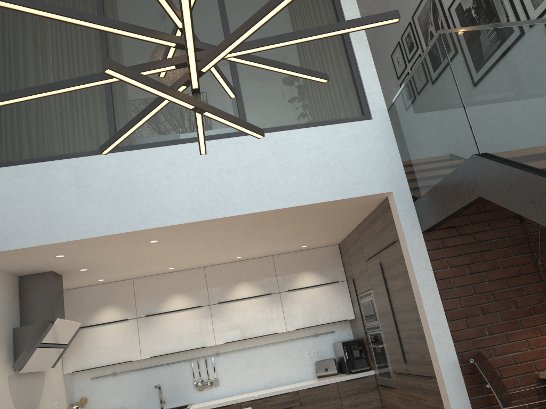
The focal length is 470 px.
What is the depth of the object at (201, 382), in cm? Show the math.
Edges: (197, 360), (203, 390)
Actual span ≈ 37.2 cm
Span in the image = √((203 - 197)² + (390 - 360)²) = 31 px
Distance = focal length · actual span / span in the image = 470 · 37.2 / 31 = 564.0 cm
